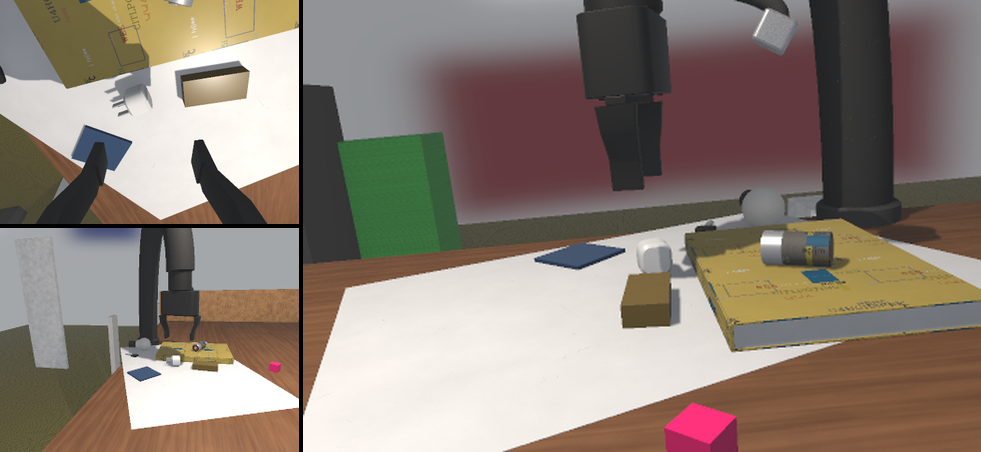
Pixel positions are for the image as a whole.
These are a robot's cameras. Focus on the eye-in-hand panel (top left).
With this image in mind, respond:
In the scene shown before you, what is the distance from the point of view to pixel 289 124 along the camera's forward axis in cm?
23.5

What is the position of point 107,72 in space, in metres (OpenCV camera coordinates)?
(-0.041, -0.040, 0.169)

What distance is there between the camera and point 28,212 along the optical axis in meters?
1.92

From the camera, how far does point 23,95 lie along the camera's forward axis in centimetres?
20.4

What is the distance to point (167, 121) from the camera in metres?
0.23

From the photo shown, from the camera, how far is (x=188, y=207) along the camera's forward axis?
35.4cm

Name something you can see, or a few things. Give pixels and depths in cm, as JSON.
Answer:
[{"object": "tile", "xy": [112, 144], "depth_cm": 24.6}, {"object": "plug", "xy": [135, 101], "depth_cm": 17.6}, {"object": "block", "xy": [214, 86], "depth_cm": 18.0}]

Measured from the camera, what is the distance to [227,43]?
153 mm

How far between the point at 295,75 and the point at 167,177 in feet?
0.75

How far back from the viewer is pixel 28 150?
1.39m

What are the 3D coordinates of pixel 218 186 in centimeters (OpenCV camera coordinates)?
(4.0, 4.2, 10.5)

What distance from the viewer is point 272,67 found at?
0.18m
